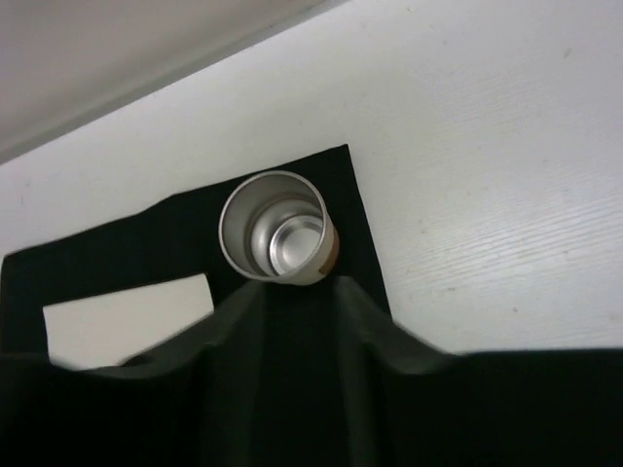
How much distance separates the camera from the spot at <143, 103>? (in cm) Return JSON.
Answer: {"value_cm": 44}
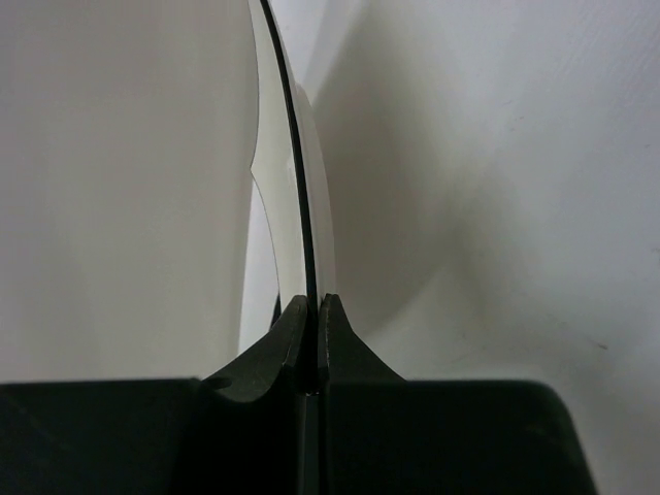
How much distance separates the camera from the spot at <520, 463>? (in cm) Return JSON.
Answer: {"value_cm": 3}
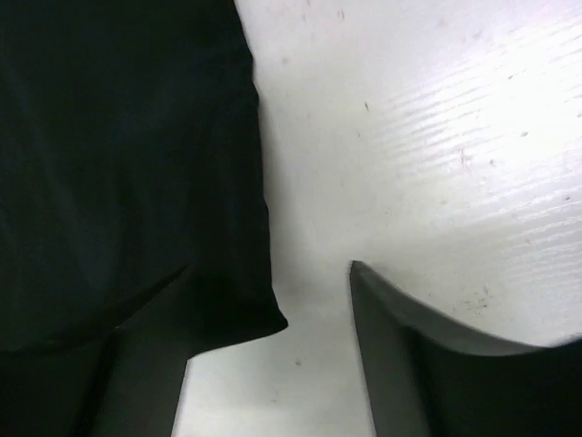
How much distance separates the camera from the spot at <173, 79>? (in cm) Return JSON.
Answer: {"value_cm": 20}
